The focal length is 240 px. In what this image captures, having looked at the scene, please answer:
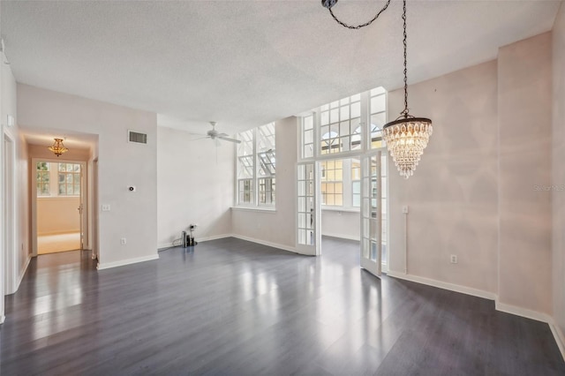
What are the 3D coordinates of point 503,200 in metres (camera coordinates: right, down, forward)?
(2.67, 0.15, 2.91)

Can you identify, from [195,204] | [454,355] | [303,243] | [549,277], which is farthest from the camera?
[195,204]

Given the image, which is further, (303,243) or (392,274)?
(303,243)

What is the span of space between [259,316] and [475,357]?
2.08 metres

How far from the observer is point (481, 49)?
2939 millimetres

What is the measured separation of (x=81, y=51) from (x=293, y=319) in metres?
4.04

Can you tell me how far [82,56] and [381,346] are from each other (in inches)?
185

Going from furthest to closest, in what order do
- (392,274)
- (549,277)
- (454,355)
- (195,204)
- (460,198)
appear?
(195,204)
(392,274)
(460,198)
(549,277)
(454,355)

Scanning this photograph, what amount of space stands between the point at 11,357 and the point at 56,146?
14.7 feet

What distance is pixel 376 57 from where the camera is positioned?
10.00 feet

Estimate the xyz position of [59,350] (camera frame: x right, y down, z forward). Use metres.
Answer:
(-2.04, 1.49, 2.20)

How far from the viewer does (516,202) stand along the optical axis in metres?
2.83

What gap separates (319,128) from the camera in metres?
5.52

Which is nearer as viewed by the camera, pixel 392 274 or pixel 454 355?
pixel 454 355

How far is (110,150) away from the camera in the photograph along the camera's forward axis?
4.63 metres

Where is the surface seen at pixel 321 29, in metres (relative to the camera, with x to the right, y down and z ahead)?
(0.41, -1.65, 2.51)

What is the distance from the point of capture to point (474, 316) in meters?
2.78

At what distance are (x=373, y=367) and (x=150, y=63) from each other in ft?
13.6

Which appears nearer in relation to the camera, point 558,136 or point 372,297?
point 558,136

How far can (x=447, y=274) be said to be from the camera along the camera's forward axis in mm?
3521

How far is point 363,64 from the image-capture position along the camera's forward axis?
3.20 metres

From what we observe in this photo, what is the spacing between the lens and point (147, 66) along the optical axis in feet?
10.7

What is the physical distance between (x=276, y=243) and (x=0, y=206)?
4847mm
